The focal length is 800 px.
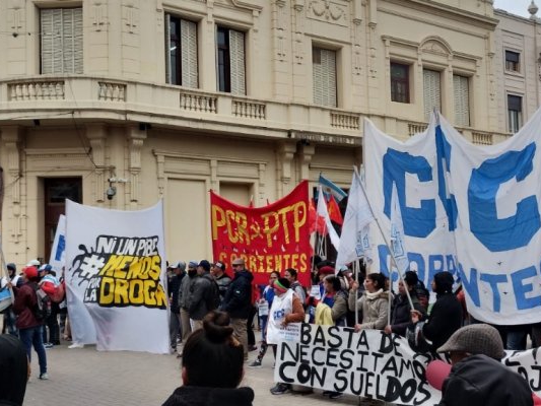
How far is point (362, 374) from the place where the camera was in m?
9.34

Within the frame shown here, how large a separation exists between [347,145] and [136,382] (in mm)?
14832

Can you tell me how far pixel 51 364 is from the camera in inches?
506

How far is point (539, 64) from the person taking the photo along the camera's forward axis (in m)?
32.2

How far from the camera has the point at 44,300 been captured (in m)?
13.7

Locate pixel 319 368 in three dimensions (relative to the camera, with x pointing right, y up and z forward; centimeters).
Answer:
(60, -205, 983)

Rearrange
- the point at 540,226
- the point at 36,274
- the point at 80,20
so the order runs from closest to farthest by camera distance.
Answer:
the point at 540,226 < the point at 36,274 < the point at 80,20

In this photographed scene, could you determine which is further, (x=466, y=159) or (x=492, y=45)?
(x=492, y=45)

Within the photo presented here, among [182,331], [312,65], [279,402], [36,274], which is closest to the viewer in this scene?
[279,402]

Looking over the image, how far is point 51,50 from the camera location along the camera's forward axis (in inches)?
819

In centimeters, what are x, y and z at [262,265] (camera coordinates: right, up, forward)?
(-14, -108, 1376)

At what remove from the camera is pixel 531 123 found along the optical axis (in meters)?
8.57

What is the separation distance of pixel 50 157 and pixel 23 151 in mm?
690

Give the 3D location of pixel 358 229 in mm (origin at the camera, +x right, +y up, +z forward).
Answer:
(1135, -346, 10233)

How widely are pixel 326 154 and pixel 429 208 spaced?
15352mm

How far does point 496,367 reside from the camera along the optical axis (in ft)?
10.0

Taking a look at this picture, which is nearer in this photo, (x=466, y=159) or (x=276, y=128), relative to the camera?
(x=466, y=159)

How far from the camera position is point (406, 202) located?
9694 millimetres

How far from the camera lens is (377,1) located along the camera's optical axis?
25.8 m

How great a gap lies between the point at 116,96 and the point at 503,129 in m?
16.2

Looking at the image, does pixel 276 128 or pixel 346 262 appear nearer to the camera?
pixel 346 262

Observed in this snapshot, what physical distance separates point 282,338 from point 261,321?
4.20 meters

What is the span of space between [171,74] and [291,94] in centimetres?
387
